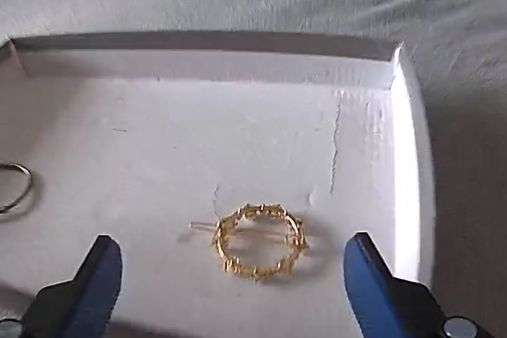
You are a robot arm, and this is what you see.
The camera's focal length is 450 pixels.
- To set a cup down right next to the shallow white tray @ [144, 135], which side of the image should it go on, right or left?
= left
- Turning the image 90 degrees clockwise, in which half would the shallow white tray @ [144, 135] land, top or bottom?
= top
